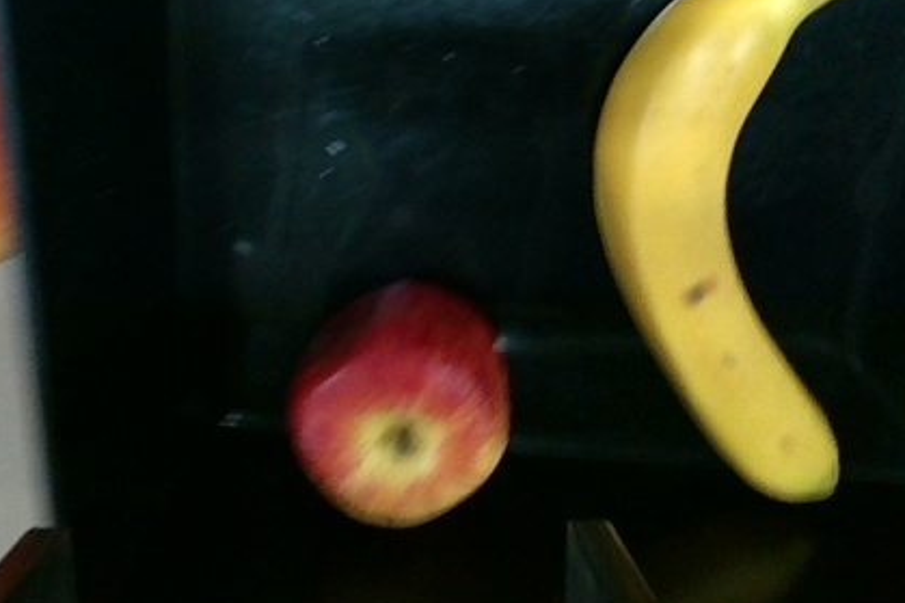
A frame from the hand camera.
Q1. If a laser dot intended for the banana fell on the apple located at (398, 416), would the dot be off to the right or left of where it should be?
A1. left

Q2. Which way should the gripper move sideways to bump into the banana, right or left, from the camera's view?
A2. right

